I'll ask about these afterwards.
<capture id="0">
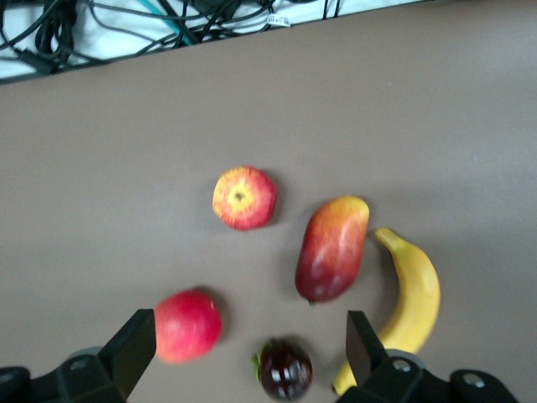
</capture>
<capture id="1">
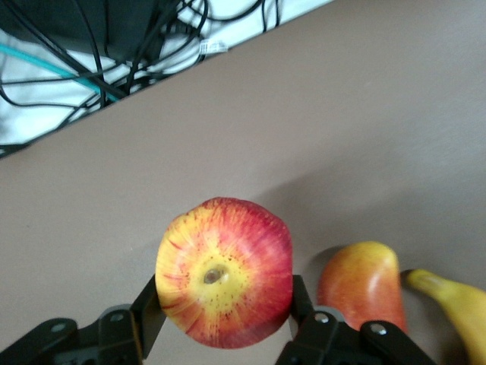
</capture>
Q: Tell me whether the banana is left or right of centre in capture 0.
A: right
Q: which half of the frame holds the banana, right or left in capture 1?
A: right
